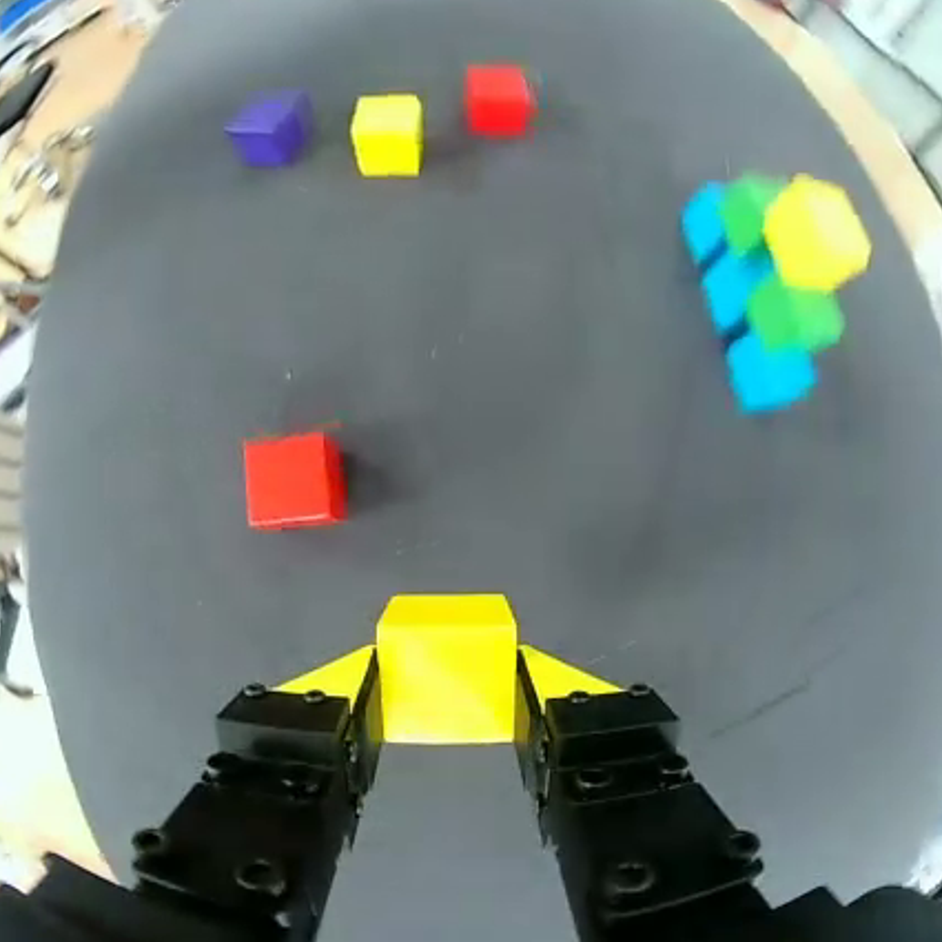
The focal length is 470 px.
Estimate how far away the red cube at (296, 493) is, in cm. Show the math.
True size: about 3.3 cm
Endpoints: (293, 434), (298, 529)
Apparent size = sqrt((298 - 293)^2 + (529 - 434)^2) = 95 px
Distance = focal length * true size / apparent size = 470 * 3.3 / 95 = 16.3 cm
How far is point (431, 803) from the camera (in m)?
0.170
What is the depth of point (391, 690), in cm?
10.1
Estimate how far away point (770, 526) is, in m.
0.192
